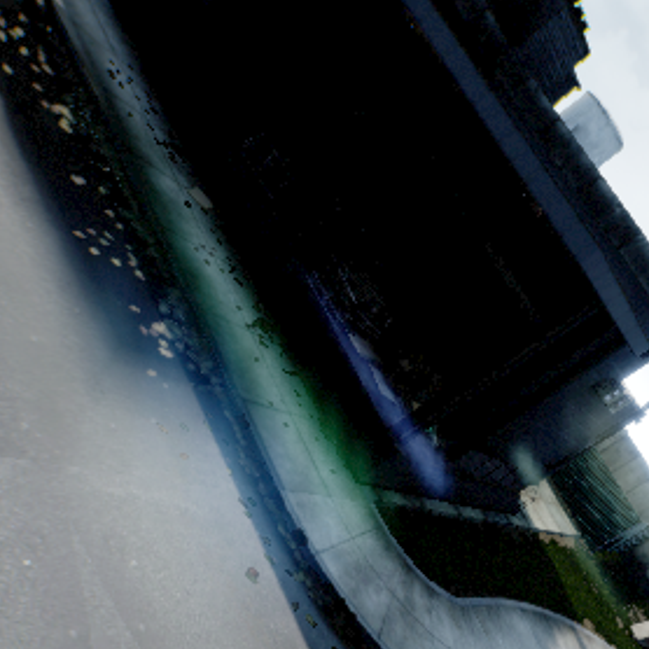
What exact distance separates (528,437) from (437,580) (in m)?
6.70

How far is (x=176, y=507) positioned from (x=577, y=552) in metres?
20.9

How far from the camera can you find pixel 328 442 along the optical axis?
1410cm

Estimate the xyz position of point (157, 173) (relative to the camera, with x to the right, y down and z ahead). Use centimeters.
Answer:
(-296, -268, 1608)

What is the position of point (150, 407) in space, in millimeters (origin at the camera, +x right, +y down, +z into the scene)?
(-2247, 1203, 10786)

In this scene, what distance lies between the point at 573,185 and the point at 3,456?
13487 mm

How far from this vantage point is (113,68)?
1796 cm

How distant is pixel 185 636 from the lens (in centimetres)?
821

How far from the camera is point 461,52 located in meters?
13.3

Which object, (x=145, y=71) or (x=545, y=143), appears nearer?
(x=545, y=143)

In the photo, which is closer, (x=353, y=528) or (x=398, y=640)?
(x=398, y=640)

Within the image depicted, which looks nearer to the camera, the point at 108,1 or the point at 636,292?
the point at 636,292

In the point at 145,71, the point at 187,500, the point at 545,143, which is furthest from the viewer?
the point at 145,71

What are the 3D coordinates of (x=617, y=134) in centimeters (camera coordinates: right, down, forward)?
(1834, -1172, 4663)

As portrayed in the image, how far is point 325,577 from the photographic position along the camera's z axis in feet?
35.7

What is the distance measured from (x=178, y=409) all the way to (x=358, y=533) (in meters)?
3.68

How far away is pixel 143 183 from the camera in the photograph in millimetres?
15218

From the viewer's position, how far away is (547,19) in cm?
1969

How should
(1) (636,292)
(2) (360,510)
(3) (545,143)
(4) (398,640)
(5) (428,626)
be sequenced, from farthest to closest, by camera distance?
(3) (545,143)
(1) (636,292)
(2) (360,510)
(5) (428,626)
(4) (398,640)

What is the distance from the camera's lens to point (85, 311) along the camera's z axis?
11.2 meters

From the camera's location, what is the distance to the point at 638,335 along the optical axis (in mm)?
14348

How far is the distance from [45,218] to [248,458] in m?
4.34

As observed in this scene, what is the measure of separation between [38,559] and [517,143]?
29.6 feet
